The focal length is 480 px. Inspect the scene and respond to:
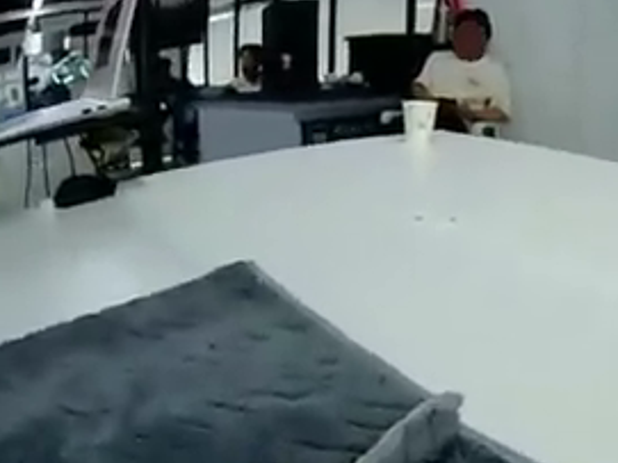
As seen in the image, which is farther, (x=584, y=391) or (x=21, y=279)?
(x=21, y=279)

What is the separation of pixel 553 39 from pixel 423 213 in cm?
234.5

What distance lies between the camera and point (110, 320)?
0.975 feet

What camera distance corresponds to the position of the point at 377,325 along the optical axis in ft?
0.961

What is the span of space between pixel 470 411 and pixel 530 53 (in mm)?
2656

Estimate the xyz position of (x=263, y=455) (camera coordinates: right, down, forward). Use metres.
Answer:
(-0.021, 0.089, 0.180)

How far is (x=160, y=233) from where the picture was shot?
0.488 metres

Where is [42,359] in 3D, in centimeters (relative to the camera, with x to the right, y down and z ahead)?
(-16.6, 7.2, 25.4)

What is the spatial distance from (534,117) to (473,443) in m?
2.648

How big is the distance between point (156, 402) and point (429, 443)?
0.130 m

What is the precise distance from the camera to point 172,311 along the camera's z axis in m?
0.306

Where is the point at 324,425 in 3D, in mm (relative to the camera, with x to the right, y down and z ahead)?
(5, 83, 195)

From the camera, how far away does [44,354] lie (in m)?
0.259

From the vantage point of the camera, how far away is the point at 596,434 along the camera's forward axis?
0.583ft

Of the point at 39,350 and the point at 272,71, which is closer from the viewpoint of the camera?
the point at 39,350

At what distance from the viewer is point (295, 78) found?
9.398ft

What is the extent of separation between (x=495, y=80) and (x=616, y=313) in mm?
2241

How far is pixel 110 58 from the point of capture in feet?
2.272

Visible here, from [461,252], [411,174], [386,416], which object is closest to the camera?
[386,416]

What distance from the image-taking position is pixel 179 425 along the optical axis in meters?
0.200

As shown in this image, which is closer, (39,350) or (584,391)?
(584,391)

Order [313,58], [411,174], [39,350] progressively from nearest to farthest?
1. [39,350]
2. [411,174]
3. [313,58]

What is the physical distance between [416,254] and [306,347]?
17.6 cm
